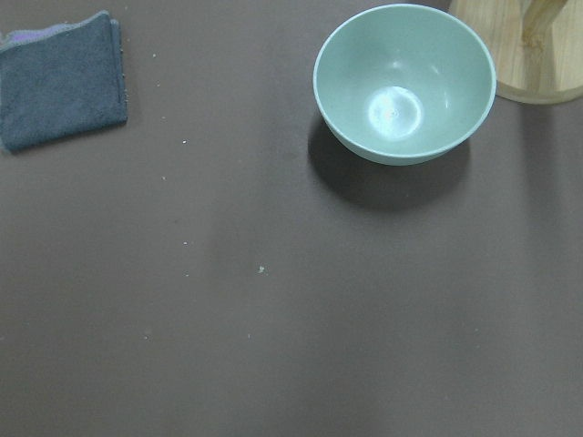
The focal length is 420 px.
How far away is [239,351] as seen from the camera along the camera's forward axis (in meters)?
0.327

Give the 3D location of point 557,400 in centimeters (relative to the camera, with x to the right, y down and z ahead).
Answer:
(18.7, 12.9, 29.6)

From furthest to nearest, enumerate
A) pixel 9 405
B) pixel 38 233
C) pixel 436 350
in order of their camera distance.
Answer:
1. pixel 38 233
2. pixel 9 405
3. pixel 436 350

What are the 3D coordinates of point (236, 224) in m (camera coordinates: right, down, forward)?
(-0.048, 0.006, 0.356)

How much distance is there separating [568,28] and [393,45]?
0.157m

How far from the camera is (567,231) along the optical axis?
0.327 meters

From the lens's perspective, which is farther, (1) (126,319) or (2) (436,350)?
(1) (126,319)

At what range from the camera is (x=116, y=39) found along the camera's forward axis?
413 millimetres

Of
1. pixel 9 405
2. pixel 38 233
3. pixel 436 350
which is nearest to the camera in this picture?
pixel 436 350

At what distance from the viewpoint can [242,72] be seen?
0.396 metres

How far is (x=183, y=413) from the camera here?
1.045 ft

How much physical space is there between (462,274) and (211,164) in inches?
8.96

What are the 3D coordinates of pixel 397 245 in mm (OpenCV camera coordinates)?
(84, 23, 337)

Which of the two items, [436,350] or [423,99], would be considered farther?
[423,99]

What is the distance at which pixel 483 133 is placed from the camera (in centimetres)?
35.6

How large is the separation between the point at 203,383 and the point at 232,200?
0.486ft

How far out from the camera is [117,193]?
1.229ft

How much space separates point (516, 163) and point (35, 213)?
16.46 inches

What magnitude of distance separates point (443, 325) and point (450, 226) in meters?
0.078

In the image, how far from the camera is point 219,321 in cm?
33.5

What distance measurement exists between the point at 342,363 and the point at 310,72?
0.256m

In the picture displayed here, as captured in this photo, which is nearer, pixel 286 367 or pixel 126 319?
pixel 286 367

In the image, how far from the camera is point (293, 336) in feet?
1.070
